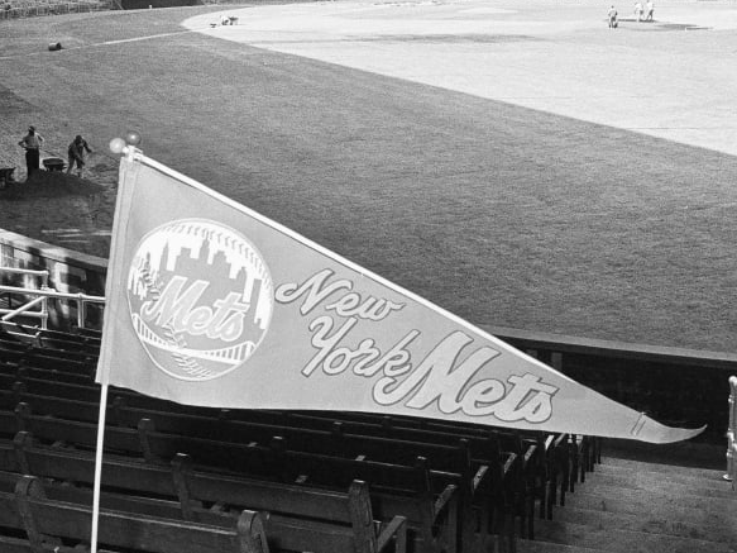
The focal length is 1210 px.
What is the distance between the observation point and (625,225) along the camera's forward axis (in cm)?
2040

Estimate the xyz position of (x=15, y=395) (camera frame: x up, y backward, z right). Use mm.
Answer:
(-716, -7365, -2128)

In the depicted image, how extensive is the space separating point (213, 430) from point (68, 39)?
5513 cm

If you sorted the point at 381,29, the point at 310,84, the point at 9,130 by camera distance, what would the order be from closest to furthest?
the point at 9,130 < the point at 310,84 < the point at 381,29

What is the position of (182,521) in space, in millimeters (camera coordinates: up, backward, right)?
(-886, -4403, -671)

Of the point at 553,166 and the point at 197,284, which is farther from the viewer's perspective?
the point at 553,166

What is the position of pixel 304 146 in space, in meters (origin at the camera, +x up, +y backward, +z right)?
(3.12, -28.83, -1.54)

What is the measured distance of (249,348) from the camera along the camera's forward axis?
15.0 feet

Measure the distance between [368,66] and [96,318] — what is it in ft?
103

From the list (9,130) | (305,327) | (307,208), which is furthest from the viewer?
(9,130)

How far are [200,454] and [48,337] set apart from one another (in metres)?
6.69

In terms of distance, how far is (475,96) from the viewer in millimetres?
36458

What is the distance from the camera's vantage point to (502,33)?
59.1 meters

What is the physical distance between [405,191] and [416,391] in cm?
1909

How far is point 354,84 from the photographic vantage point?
131 ft

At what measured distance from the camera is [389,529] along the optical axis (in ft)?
16.1

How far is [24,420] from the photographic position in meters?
6.50

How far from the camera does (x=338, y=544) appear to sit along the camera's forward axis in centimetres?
470

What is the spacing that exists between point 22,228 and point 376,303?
17.7 metres

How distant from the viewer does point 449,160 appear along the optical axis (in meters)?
26.7

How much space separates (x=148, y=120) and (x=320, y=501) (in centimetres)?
2949

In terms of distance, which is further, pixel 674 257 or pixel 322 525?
pixel 674 257

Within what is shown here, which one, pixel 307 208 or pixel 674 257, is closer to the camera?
pixel 674 257
